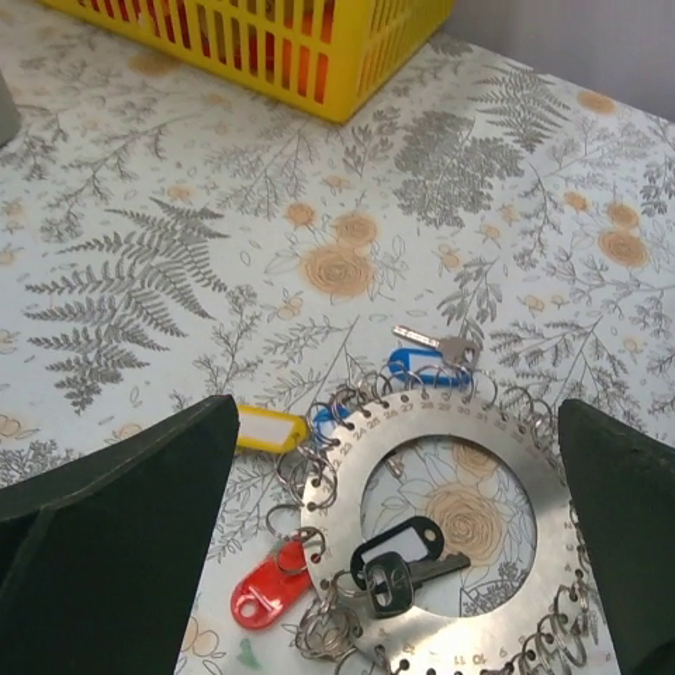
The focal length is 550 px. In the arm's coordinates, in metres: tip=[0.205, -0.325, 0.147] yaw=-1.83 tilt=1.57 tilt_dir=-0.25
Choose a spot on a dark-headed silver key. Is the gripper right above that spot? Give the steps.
Dark-headed silver key: pixel (394, 580)
Going straight down, the gripper lands at: (347, 557)
Offset right in the image ≈ 0.020 m
Offset up in the image ≈ -0.009 m
Image right, in the arm's axes = (cos(yaw), sin(yaw)) = (cos(-1.83), sin(-1.83)) = (-0.256, -0.967)
Image up, in the arm's axes = (-sin(yaw), cos(yaw)) = (0.967, -0.256)
Move = offset right * image right + offset up * image up = 0.020 * (-0.256, -0.967) + (-0.009) * (0.967, -0.256) = (-0.014, -0.017) m
Target = tip + move = (0.205, -0.325) + (-0.014, -0.017) = (0.191, -0.342) m
Distance to move = sqrt((-0.014)^2 + (-0.017)^2) = 0.022 m
Lined up (within 0.02 m)? 0.022 >= 0.02, so no
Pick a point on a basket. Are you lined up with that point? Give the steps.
Basket: pixel (353, 42)
Going straight down, the gripper lands at: (347, 557)
Offset right in the image ≈ -0.028 m
Offset up in the image ≈ 0.316 m
Image right, in the arm's axes = (cos(yaw), sin(yaw)) = (cos(-1.83), sin(-1.83)) = (-0.256, -0.967)
Image up, in the arm's axes = (-sin(yaw), cos(yaw)) = (0.967, -0.256)
Move = offset right * image right + offset up * image up = -0.028 * (-0.256, -0.967) + 0.316 * (0.967, -0.256) = (0.313, -0.054) m
Target = tip + move = (0.205, -0.325) + (0.313, -0.054) = (0.518, -0.379) m
Distance to move = sqrt(0.313^2 + (-0.054)^2) = 0.318 m
Lined up (within 0.02 m)? 0.318 >= 0.02, so no
